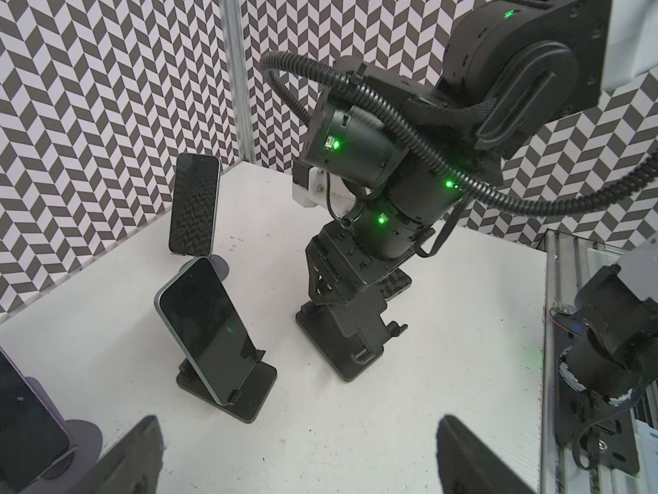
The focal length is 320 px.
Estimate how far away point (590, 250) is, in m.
0.587
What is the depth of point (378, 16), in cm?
58.6
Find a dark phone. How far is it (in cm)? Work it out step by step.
Position in the image: (196, 167)
Opposite edges: (172, 202), (216, 207)
Span in the image = √((216 − 172)² + (207 − 202)²) = 44 px
True span ≈ 7.0 cm
Distance from the camera = focal length × true span ÷ span in the image = 320 × 7.0 ÷ 44 = 50.9 cm
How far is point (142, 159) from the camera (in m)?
0.646
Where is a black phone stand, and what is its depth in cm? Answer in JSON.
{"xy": [244, 407], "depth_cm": 38.3}
